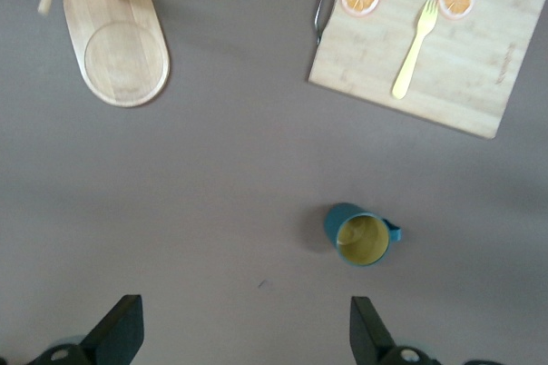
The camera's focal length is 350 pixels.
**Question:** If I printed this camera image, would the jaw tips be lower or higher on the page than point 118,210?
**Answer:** The jaw tips are lower in the camera image.

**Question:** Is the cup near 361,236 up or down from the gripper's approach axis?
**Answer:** Move down.

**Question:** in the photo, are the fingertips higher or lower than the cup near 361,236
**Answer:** In the photo, the fingertips appear lower than the cup near 361,236.

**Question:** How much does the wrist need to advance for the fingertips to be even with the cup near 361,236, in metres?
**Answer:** 0.412m ahead.

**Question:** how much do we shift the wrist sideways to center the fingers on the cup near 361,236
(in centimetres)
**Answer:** Maybe 16.3cm to the right.

